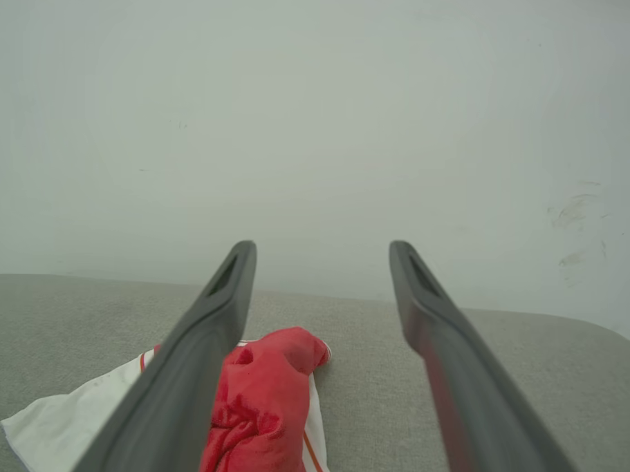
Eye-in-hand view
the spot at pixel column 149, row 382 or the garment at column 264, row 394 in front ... the spot at pixel column 149, row 382
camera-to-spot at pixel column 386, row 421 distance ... 28.7 centimetres
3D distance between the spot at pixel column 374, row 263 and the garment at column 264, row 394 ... 50.1 centimetres
